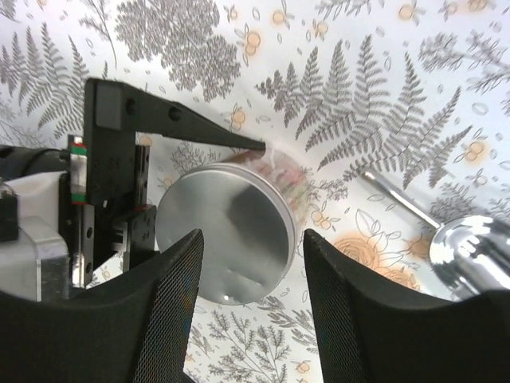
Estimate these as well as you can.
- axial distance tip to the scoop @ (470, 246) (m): 0.035
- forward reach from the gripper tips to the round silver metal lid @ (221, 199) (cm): 2.7
